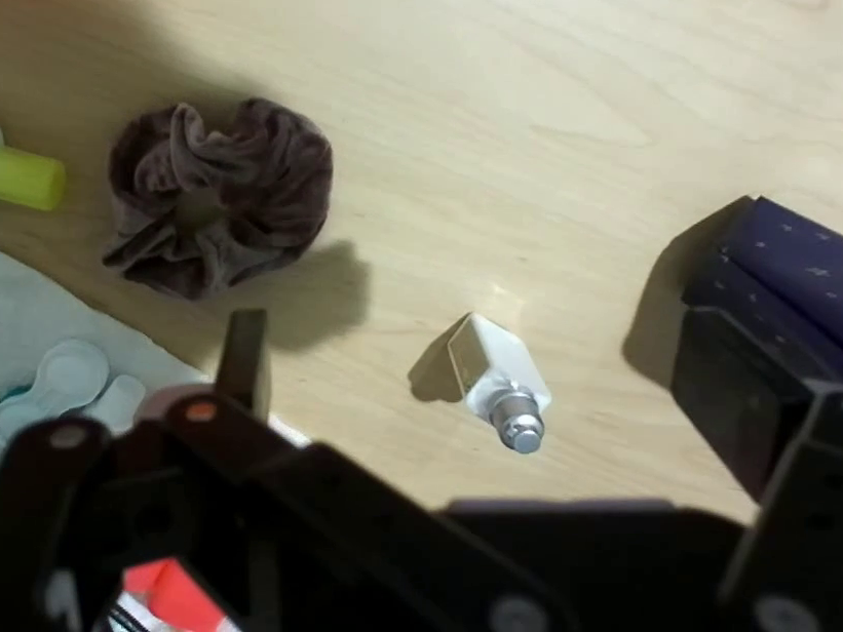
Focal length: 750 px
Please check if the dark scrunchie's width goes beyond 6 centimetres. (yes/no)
yes
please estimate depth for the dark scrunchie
29.0 centimetres
